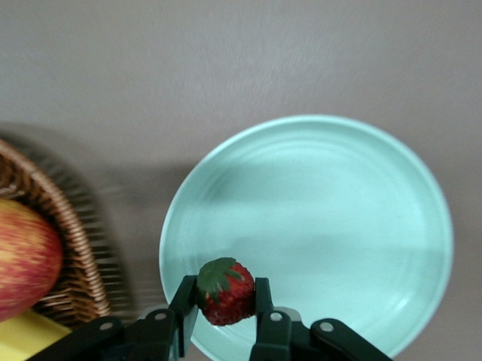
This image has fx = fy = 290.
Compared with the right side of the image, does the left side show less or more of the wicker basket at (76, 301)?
More
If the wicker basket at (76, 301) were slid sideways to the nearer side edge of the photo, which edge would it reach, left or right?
Left
